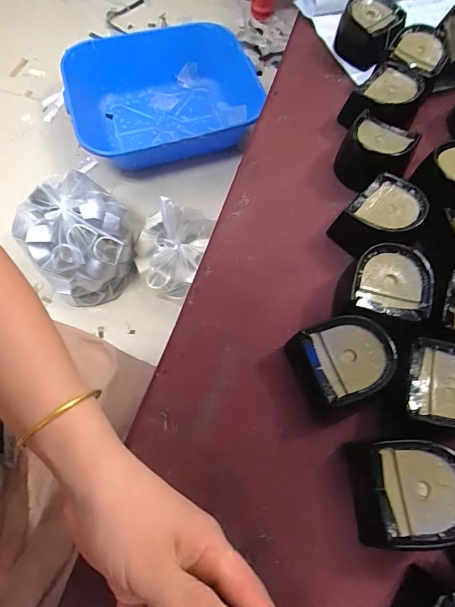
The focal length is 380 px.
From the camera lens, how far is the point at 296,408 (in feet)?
0.912

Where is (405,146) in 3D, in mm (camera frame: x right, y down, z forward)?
(156, -138, 332)

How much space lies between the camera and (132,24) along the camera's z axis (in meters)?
1.521

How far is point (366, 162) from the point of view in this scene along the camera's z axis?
0.338m

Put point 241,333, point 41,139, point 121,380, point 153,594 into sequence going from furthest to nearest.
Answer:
1. point 41,139
2. point 121,380
3. point 241,333
4. point 153,594

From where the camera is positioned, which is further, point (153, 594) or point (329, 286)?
point (329, 286)

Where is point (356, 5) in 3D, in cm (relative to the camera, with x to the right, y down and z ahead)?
(13.9, -32.0, 40.7)

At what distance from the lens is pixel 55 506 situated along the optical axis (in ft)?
1.152

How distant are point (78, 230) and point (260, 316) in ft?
2.533

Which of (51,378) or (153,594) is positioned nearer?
(153,594)

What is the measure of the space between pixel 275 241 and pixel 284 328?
0.260 feet

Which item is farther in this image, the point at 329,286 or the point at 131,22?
the point at 131,22

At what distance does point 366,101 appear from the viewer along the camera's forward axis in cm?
35.6

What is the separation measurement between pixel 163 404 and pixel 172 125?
49.47 inches

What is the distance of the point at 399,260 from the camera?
284 mm

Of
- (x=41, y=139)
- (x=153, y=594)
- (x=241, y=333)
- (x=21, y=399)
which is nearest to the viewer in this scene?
(x=153, y=594)

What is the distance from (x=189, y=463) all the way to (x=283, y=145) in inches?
11.90

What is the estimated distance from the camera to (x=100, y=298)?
102.9cm

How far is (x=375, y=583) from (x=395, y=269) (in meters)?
0.206

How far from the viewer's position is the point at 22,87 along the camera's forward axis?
138.2cm

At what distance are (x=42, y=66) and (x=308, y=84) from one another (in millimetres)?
1453

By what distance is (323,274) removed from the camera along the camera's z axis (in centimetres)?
31.7

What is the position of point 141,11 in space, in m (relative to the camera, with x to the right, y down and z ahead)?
(-0.347, -1.176, 1.523)
